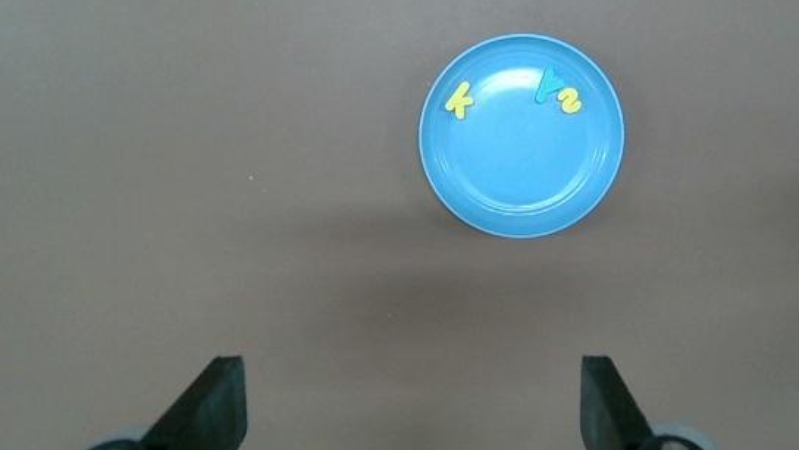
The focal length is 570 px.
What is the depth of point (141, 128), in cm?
57.5
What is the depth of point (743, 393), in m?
0.598
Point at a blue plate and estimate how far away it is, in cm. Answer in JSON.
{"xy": [523, 133], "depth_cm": 56.3}
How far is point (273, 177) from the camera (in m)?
0.579
